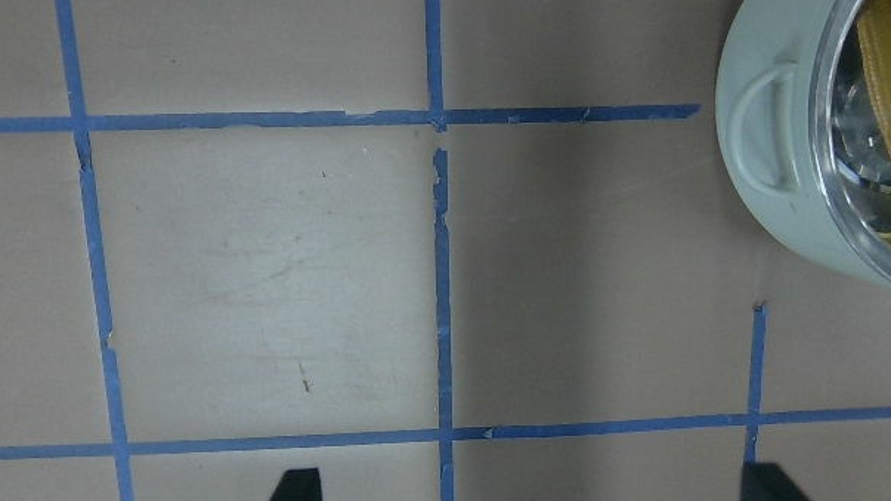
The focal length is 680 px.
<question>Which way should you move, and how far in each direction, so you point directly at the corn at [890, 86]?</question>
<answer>right by 26.2 centimetres and up by 12.5 centimetres</answer>
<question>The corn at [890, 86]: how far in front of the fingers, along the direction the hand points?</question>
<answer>30.1 centimetres</answer>
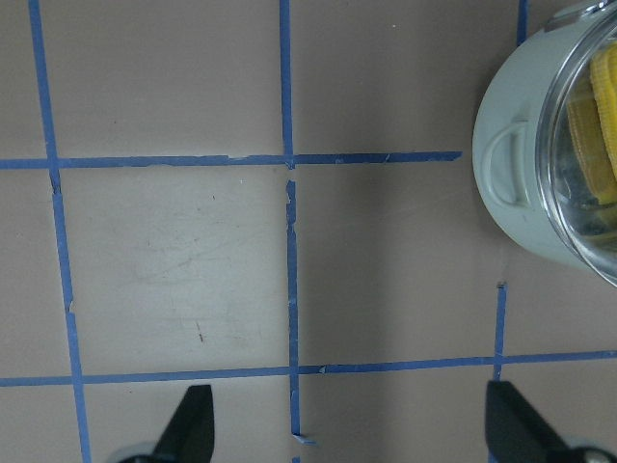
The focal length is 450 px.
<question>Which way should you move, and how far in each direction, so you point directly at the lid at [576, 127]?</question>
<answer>right by 25.4 centimetres and up by 13.2 centimetres</answer>
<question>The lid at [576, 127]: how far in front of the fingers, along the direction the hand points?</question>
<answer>30.0 centimetres</answer>
